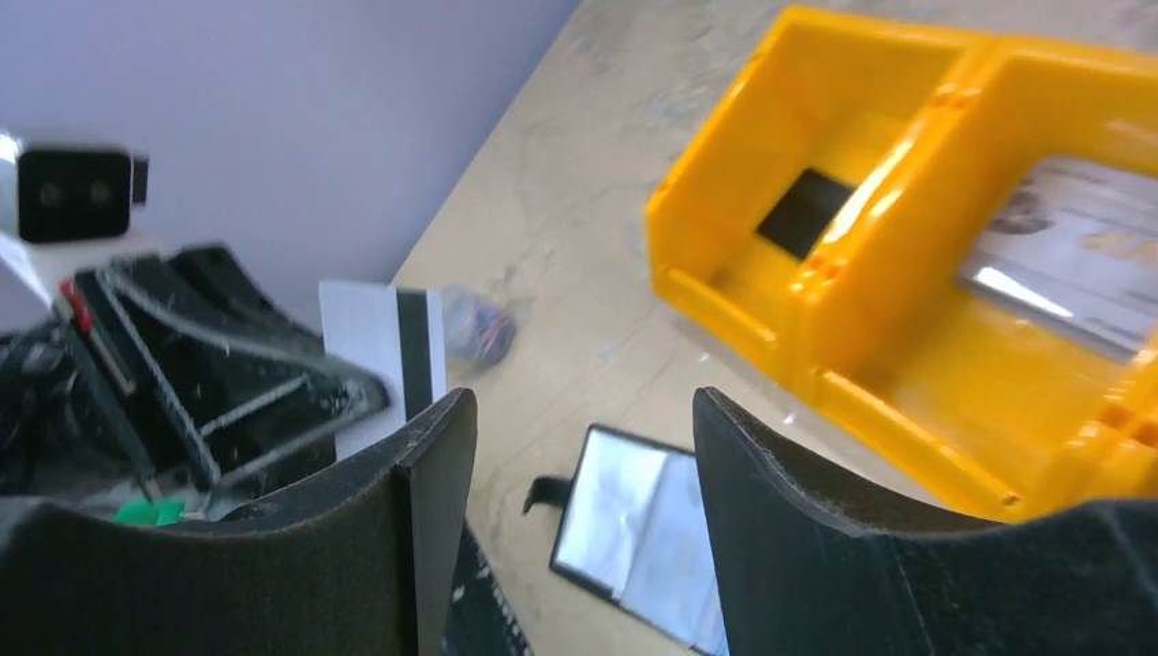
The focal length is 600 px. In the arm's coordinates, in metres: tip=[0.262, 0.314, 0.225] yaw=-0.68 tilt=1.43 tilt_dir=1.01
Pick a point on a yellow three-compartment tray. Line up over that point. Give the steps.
Yellow three-compartment tray: pixel (878, 133)
Where the gripper would land: (854, 522)
Gap right in the image: about 0.063 m
Gap up in the image: about 0.215 m
Image right, in the arm's axes = (cos(yaw), sin(yaw)) = (cos(-0.68), sin(-0.68)) = (0.778, -0.629)
Image up, in the arm's axes = (-sin(yaw), cos(yaw)) = (0.629, 0.778)
Move = gap right * image right + gap up * image up = 0.063 * (0.778, -0.629) + 0.215 * (0.629, 0.778) = (0.184, 0.128) m
Goal = tip + move = (0.262, 0.314) + (0.184, 0.128) = (0.446, 0.442) m
Distance to move = sqrt(0.184^2 + 0.128^2) = 0.224 m
Already lined up (within 0.02 m)? 0.224 >= 0.02, so no
